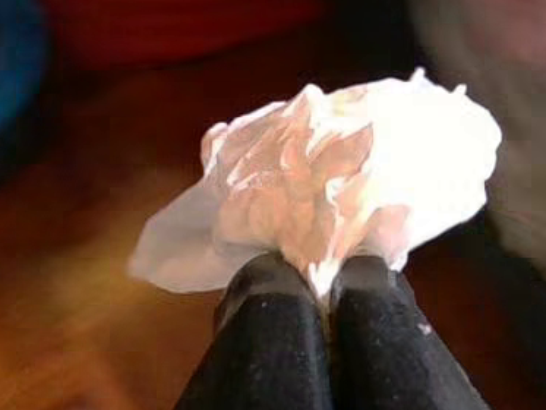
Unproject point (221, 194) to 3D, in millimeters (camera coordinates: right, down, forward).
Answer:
(-9, -2, 103)

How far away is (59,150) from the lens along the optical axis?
839 mm

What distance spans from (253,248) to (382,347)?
3.4 cm

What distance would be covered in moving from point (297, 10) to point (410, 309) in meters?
0.797

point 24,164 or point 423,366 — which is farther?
point 24,164

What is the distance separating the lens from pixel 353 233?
0.089 m

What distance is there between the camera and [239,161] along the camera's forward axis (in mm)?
103

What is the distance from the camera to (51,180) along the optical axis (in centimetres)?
83.5

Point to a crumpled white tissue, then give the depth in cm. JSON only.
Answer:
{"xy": [327, 183], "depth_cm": 9.3}

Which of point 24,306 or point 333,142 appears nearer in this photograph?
point 333,142

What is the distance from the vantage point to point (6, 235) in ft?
2.718

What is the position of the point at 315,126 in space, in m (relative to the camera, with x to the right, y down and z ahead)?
(0.008, -0.014, 0.103)

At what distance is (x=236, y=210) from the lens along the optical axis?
0.097 metres

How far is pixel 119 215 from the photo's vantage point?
818 millimetres

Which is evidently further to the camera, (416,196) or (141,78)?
(141,78)

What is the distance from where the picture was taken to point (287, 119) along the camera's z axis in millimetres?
106

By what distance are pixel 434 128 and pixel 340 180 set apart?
2.4cm

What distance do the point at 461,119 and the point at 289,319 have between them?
6.3 cm
